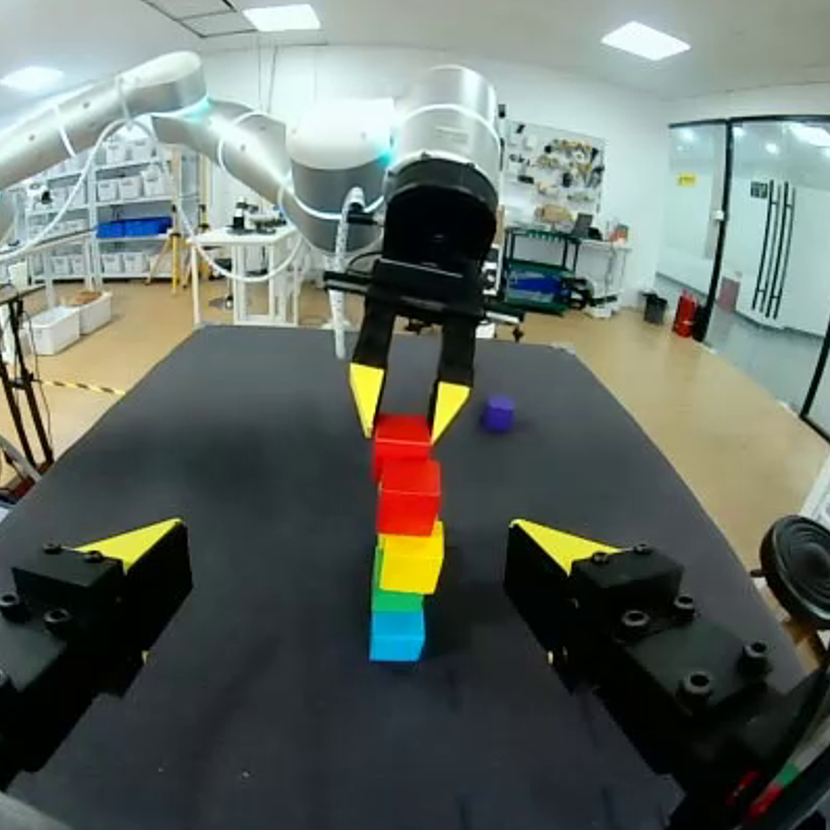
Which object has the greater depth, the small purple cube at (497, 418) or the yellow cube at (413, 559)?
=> the small purple cube
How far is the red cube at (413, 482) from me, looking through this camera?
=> 8.5 inches
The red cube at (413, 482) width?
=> 1.2 inches
